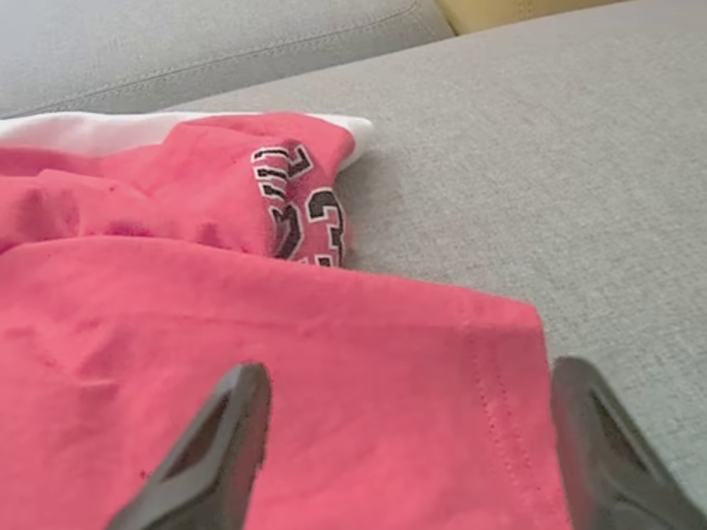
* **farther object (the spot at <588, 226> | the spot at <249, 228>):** spot at <588, 226>
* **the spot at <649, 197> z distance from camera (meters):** 0.24
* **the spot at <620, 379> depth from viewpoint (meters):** 0.18
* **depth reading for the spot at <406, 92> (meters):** 0.35
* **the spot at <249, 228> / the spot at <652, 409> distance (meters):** 0.12
